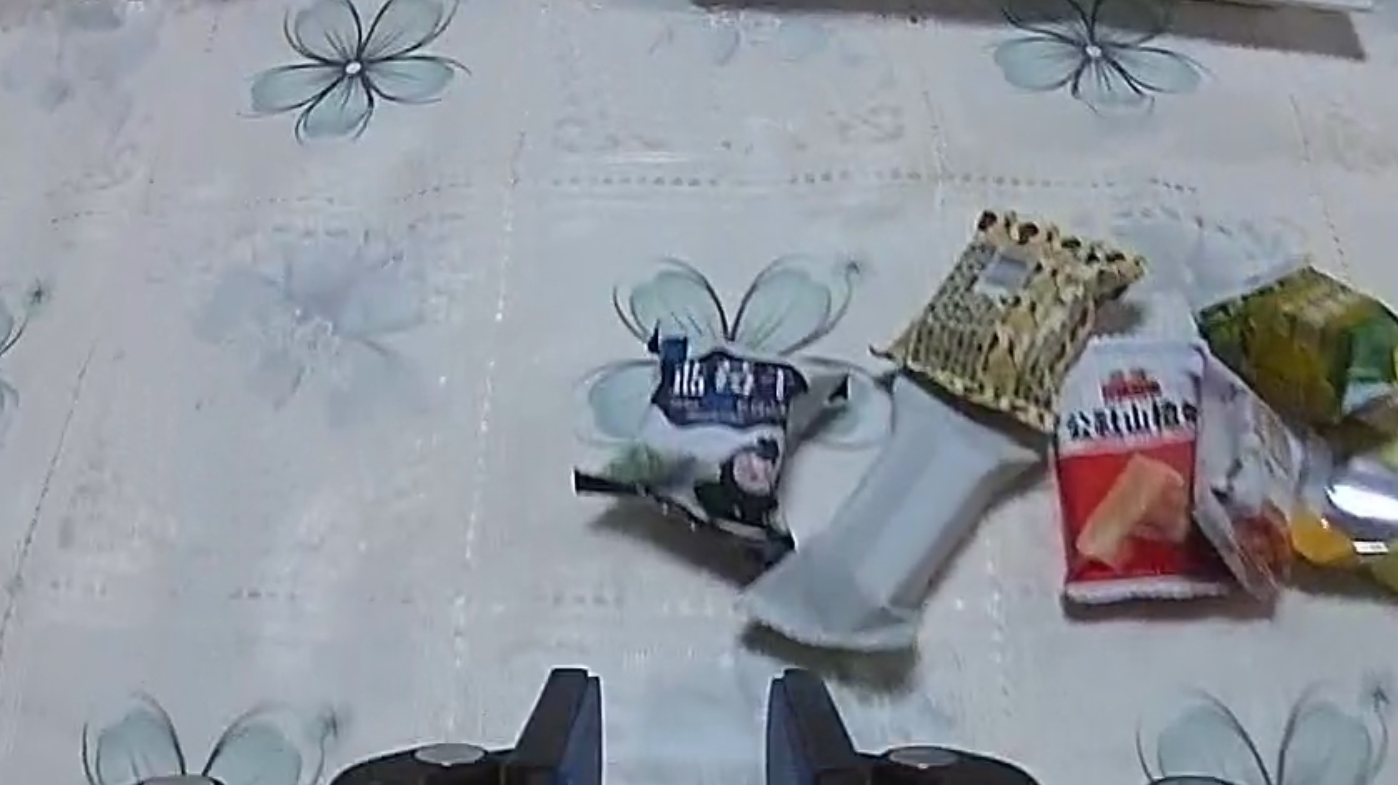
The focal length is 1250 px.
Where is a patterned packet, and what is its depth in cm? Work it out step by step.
Pixel: (1017, 314)
Opposite edges: (950, 271), (1081, 351)
Size in the image = √((1081 - 950)² + (351 - 271)²) = 153 px
Actual size ≈ 4.0 cm
Distance from the camera = focal length × actual size / size in the image = 1250 × 4.0 / 153 = 32.7 cm
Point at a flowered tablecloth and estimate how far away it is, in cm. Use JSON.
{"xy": [277, 459], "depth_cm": 32.0}
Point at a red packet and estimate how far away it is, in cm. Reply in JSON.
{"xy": [1135, 467], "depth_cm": 29.4}
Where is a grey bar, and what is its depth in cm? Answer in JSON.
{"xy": [882, 530], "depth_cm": 27.8}
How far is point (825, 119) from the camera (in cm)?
37.5
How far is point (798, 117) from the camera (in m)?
0.38
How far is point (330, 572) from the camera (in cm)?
30.1
